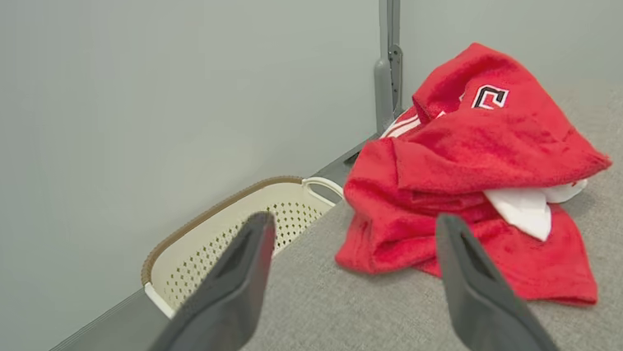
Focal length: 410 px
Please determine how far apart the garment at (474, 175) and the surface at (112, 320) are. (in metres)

0.592 meters

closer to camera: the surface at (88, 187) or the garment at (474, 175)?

the garment at (474, 175)

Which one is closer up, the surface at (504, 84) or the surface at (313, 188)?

the surface at (504, 84)

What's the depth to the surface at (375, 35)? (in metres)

0.810 meters

